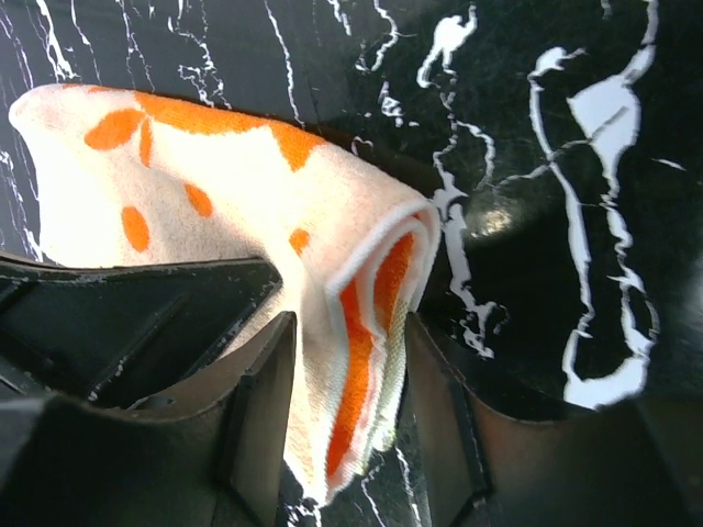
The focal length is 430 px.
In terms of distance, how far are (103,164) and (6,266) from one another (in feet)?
0.326

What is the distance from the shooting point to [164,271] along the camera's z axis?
0.149m

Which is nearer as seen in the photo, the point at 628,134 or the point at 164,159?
the point at 628,134

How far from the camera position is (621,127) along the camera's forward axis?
0.103 meters

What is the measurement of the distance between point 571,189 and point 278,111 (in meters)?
0.110

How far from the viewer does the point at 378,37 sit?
0.443ft

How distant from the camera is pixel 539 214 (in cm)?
11.9

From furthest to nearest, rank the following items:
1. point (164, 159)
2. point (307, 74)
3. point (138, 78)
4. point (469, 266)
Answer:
point (138, 78) > point (164, 159) > point (307, 74) > point (469, 266)

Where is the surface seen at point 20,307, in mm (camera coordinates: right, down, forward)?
(-103, 12, 130)

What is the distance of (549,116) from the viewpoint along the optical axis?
11.1 centimetres

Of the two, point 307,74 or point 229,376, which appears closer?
point 229,376

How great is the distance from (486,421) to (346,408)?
0.310 ft

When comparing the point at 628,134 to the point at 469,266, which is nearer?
the point at 628,134

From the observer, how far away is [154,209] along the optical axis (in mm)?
203

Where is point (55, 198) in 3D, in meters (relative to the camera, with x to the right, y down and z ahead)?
(-0.170, -0.040, 0.241)

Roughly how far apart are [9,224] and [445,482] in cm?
47.8

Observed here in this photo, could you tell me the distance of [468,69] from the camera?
121mm

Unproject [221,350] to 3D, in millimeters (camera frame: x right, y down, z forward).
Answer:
(-50, 31, 160)

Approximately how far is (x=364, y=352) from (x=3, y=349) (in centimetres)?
10.7

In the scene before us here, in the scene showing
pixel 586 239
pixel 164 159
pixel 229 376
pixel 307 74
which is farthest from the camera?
pixel 164 159

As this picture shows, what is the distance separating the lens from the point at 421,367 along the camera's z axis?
123mm

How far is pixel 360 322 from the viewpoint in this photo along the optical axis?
140 mm

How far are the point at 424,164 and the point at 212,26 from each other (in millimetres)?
115
